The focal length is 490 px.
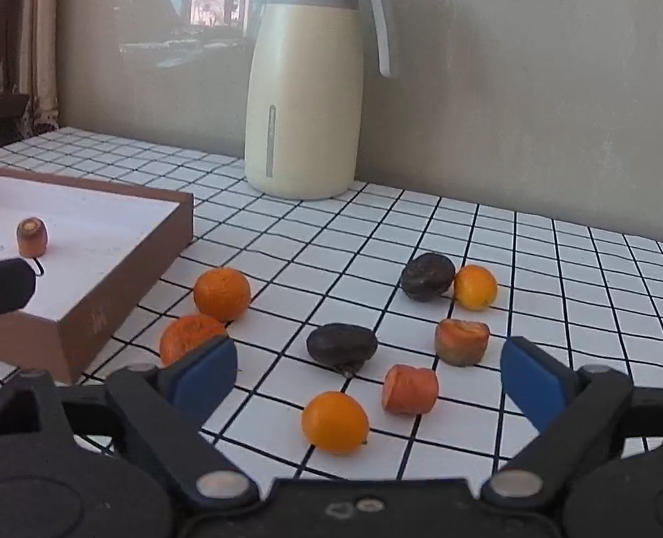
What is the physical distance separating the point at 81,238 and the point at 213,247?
0.130m

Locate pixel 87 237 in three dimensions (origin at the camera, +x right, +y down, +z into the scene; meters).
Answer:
(-0.232, -0.026, 0.430)

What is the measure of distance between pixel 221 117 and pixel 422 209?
344 millimetres

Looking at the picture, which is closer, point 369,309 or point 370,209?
point 369,309

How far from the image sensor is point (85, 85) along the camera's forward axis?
78.4 cm

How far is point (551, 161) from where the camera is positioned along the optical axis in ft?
1.861

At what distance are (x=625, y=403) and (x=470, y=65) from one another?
1.855 ft

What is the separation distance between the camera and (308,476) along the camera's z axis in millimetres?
234

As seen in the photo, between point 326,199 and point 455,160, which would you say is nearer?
point 326,199

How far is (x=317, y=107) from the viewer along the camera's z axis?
0.512 meters

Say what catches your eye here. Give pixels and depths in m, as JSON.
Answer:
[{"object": "kumquat", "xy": [335, 421], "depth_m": 0.238}, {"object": "box", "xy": [71, 326], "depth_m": 0.260}, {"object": "worktop", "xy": [616, 280], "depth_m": 0.434}]

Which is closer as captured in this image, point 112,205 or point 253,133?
point 112,205

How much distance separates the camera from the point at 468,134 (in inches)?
23.35

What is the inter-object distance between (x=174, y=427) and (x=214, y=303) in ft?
0.862

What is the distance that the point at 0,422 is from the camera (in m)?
0.072

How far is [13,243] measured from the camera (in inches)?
15.89

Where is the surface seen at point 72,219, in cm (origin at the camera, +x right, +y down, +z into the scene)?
(-26.4, -4.5, 45.3)

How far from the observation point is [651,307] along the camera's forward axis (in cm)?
38.8
